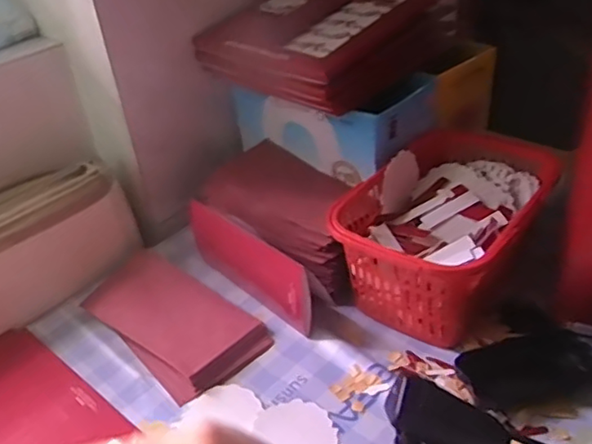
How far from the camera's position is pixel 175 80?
0.692 m

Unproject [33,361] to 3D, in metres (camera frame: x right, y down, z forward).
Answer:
(-0.254, 0.135, 0.591)

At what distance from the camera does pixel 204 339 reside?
22.54 inches

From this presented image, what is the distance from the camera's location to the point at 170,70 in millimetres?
680

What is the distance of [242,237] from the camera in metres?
0.599

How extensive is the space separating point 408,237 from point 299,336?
0.139 meters

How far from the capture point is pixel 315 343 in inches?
22.56

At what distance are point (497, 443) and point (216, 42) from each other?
1.633ft

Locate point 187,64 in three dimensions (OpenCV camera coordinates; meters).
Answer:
(-0.123, -0.178, 0.695)

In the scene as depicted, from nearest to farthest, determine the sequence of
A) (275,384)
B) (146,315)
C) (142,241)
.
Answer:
(275,384) → (146,315) → (142,241)

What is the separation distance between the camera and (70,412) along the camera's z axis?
53.1 centimetres

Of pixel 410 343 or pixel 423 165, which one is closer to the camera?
pixel 410 343

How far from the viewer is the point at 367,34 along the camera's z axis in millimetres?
633

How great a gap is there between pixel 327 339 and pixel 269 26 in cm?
33.4

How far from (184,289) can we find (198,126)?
20.7cm

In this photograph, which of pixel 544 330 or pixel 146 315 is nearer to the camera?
pixel 544 330

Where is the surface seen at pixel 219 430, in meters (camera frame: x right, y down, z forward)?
(-0.040, 0.109, 0.321)

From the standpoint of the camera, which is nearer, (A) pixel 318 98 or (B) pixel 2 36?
(A) pixel 318 98

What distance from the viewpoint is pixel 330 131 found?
2.156 feet

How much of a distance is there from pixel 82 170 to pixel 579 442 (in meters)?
0.540

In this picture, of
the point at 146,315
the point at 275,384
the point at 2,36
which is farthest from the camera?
the point at 2,36

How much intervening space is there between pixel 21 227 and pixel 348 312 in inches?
13.07

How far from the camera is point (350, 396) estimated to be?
20.56 inches
